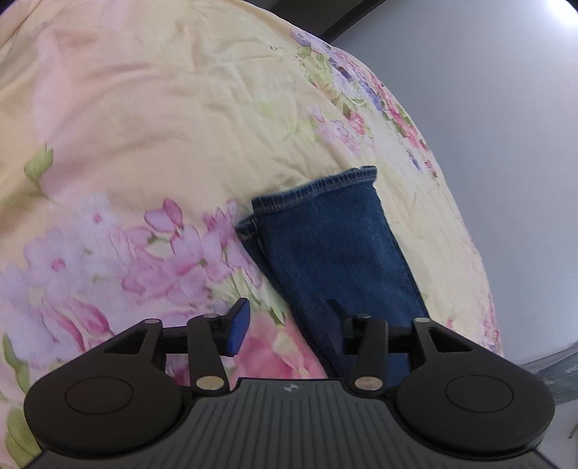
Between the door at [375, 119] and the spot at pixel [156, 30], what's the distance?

I can't spot any door.

Find the dark blue denim pants. Give the pixel, then the depth in millimeters.

[335, 253], 241 mm

Depth to the spot at pixel [388, 74], please.

Relative to the camera, the spot at pixel [388, 74] sits at a depth of 1619 mm.

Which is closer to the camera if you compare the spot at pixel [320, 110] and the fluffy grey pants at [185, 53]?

I'd need a view that shows the fluffy grey pants, and this one doesn't.

